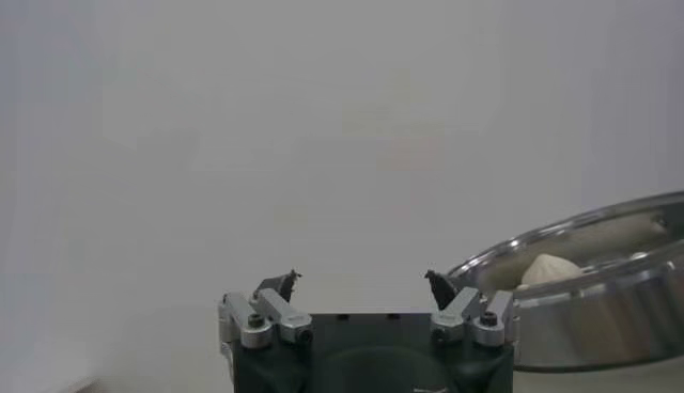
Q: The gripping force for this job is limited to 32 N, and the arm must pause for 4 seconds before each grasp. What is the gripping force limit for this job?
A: 32 N.
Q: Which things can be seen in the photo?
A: The photo shows a black and silver gripper, a shiny metal container, a pale item inside the container, and a plain light surface.
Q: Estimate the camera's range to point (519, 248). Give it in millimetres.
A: 508 millimeters.
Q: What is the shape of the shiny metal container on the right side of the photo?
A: The metal container is round with a curved rim.
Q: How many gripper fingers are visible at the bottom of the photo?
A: Two fingers.
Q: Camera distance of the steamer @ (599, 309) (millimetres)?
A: 266 millimeters.
